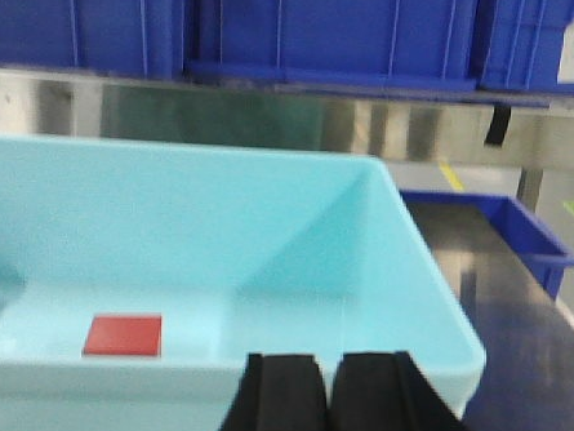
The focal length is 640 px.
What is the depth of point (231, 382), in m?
0.21
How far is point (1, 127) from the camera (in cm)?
59.0
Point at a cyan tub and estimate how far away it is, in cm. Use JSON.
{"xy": [172, 212], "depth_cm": 42.6}
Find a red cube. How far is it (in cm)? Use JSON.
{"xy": [123, 333], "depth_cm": 32.8}
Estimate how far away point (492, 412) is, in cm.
36.0
